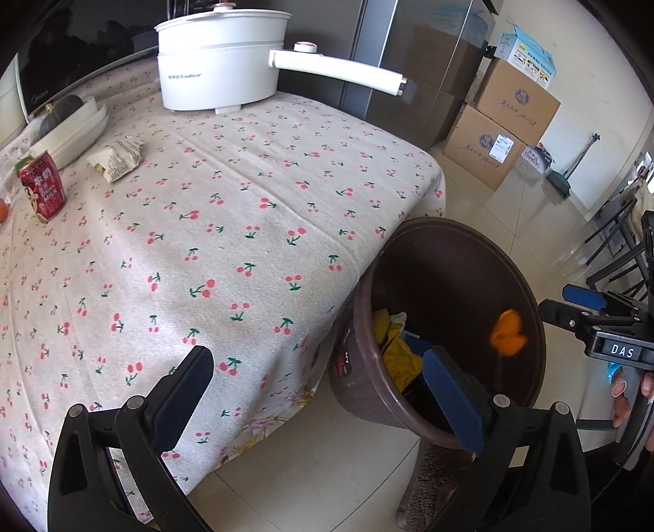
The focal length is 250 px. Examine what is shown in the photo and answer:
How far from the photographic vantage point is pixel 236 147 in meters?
0.26

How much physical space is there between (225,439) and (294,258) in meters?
0.14

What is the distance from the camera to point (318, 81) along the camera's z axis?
17.96 inches

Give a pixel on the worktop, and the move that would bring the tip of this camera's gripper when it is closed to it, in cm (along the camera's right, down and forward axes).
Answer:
(245, 197), offset (-6.5, -10.4, 7.6)

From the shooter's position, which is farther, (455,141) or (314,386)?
(455,141)

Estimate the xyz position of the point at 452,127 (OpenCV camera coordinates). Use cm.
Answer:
(69.4, -77.2, 100.7)

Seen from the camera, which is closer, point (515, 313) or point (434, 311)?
point (515, 313)

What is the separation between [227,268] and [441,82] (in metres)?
0.89

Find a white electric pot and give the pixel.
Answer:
(221, 57)

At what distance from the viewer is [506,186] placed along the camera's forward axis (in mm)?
1139

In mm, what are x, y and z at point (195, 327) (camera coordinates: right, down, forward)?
(-75, 31, 137)

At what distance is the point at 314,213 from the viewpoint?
0.682 ft

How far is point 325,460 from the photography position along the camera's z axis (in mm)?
361

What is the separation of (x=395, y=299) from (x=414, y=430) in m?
0.29

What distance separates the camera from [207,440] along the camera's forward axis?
0.13 metres

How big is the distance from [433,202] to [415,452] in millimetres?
474

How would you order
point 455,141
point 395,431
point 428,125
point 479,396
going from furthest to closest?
point 455,141 > point 428,125 > point 395,431 > point 479,396

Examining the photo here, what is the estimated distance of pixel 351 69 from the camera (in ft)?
0.90

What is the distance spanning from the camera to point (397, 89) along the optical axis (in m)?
0.28
